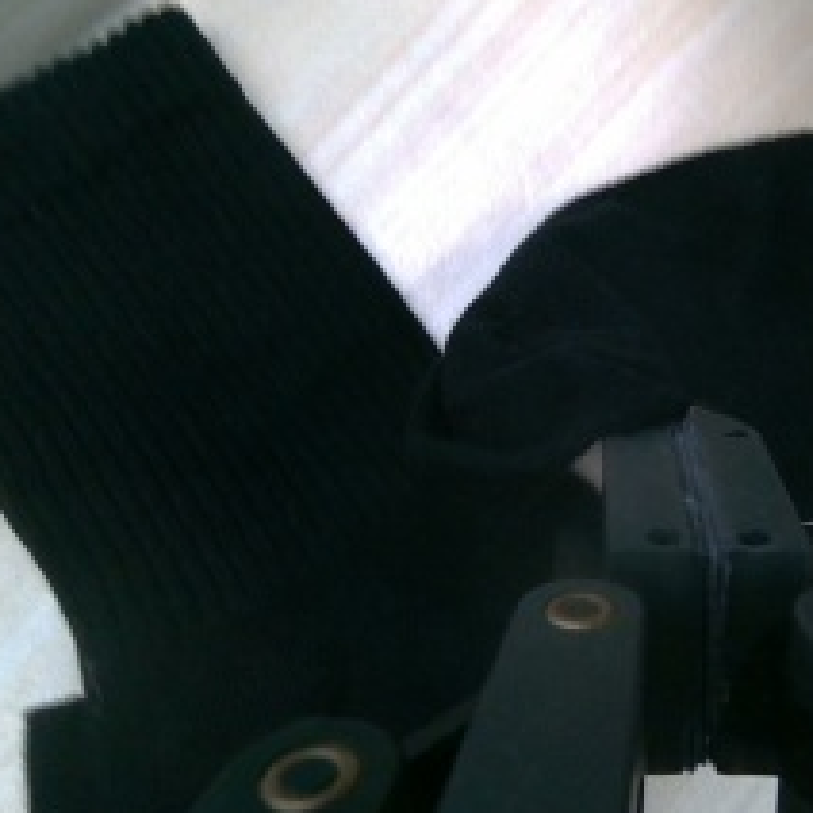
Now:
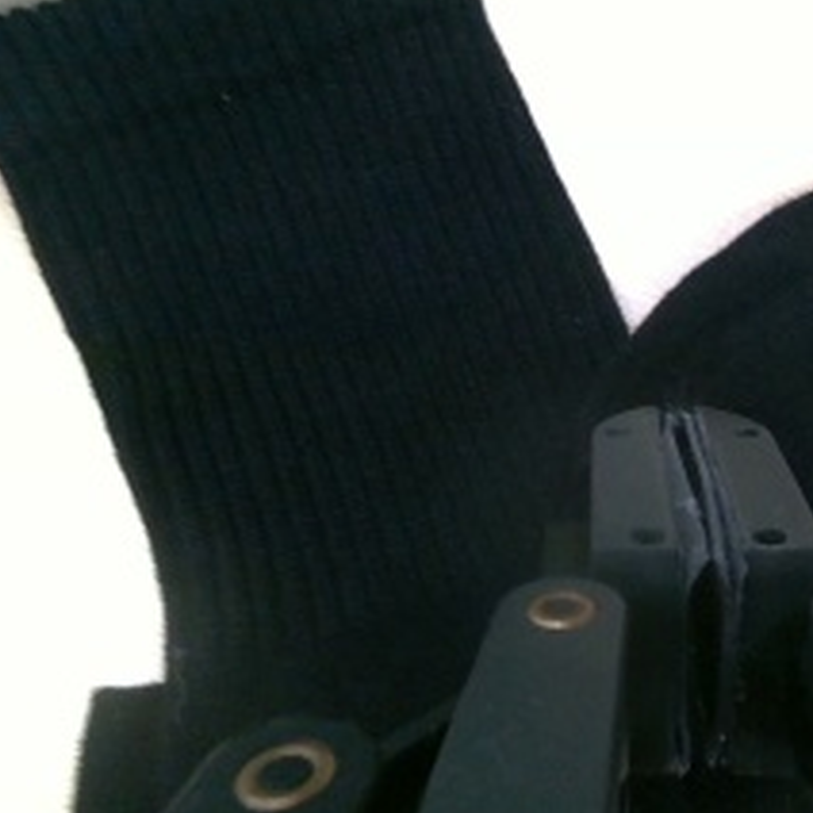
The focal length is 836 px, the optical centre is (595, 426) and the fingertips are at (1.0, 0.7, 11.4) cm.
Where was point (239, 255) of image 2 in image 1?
[77, 337]
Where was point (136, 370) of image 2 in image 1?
[8, 448]
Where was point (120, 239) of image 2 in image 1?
out of view
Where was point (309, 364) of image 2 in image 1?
[158, 423]
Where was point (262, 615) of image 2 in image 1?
[156, 622]
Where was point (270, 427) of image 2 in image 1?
[133, 478]
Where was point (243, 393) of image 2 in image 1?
[104, 453]
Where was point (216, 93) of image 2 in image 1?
[26, 210]
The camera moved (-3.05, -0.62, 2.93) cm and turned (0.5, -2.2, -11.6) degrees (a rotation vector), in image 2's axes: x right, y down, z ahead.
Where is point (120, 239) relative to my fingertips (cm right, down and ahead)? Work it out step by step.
In image 1: out of view, so can't triangulate
Depth: about 12.1 cm
Right of the camera = (x - centre x) * depth / focal length = (120 - 595) * 12.1 / 836 = -6.9 cm
Down from the camera = (y - centre y) * depth / focal length = (239 - 426) * 12.1 / 836 = -2.7 cm
From the fingertips = (right, down, depth) - fingertips = (-6.9, -2.7, 12.1) - (1.0, 0.7, 11.4) = (-7.9, -3.4, 0.7) cm
Between the fingers? no
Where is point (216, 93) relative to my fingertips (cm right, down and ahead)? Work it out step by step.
In image 1: (26, 210)
Lens distortion: small
Without the rotation = (26, 210) rotated by (-0.5, 2.2, 11.6) degrees = (125, 119)
Shift in x = 125 - 216 = -91 px
Pixels from centre = 125 - 595 = -470 px
Depth = (focal length * move right - pixels from centre * move ahead) / shift = (836 * (-3.05) - (-470) * 2.93) / (-91) = (-2549.8 - (-1377.1)) / (-91) = -1172.7 / (-91) = 12.9 cm
Right of the camera = (x - centre x) * depth / focal length = (216 - 595) * 12.9 / 836 = -5.8 cm
Down from the camera = (y - centre y) * depth / focal length = (93 - 426) * 12.9 / 836 = -5.1 cm
From the fingertips = (right, down, depth) - fingertips = (-5.8, -5.1, 12.9) - (1.0, 0.7, 11.4) = (-6.8, -5.8, 1.5) cm
Between the fingers? no
